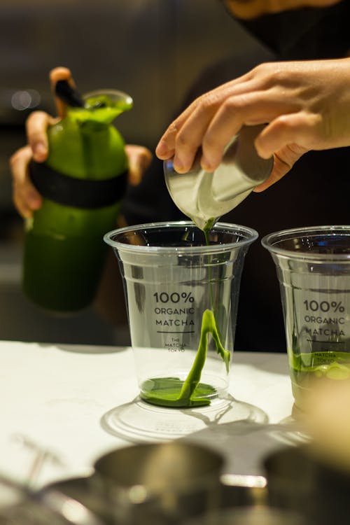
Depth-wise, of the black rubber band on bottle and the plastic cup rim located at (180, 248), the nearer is the plastic cup rim.
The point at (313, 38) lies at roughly 98 centimetres from the camera.
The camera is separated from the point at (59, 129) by 84 centimetres.
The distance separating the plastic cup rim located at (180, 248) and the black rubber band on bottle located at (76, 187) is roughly 18 centimetres.
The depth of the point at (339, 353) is 68 centimetres.
